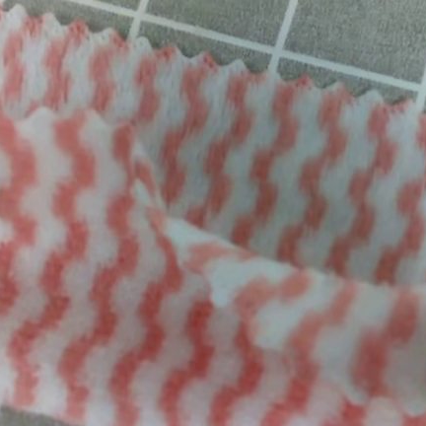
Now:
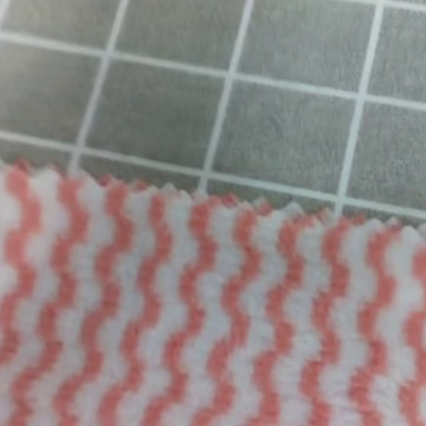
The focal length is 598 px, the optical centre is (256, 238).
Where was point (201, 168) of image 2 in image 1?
[273, 45]
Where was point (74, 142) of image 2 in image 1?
[135, 7]
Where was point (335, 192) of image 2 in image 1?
[419, 81]
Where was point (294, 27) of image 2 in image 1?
out of view
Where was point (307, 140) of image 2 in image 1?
[391, 22]
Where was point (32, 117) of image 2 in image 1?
out of view
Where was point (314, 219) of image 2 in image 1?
[396, 107]
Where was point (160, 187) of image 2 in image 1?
[227, 63]
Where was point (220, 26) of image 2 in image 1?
out of view
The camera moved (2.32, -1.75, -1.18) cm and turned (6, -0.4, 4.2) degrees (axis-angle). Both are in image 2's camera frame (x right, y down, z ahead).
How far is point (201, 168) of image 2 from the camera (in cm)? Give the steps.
Match in image 1: (273, 45)
Lens distortion: small
Corrected for the turn = (273, 45) rotated by (-6, 0.4, -4.2) degrees = (265, 111)
Parallax in x = 265 - 201 = 64 px
Pixels from centre = 265 - 256 = 9 px
Depth = (focal length * move right - pixels from centre * move ahead) / parallax = (598 * 2.32 - 9 * (-1.18)) / 64 = (1387.36 - (-10.62)) / 64 = 1397.98 / 64 = 21.8 cm
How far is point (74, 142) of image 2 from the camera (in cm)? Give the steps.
Match in image 1: (135, 7)
Lens distortion: small
Corrected for the turn = (135, 7) rotated by (-6, 0.4, -4.2) degrees = (129, 85)
Parallax in y = 85 - 142 = -57 px
Pixels from centre = 85 - 238 = -153 px
Depth = (focal length * move down - pixels from centre * move ahead) / parallax = (598 * (-1.75) - (-153) * (-1.18)) / (-57) = (-1046.5 - 180.54) / (-57) = -1227.04 / (-57) = 21.5 cm
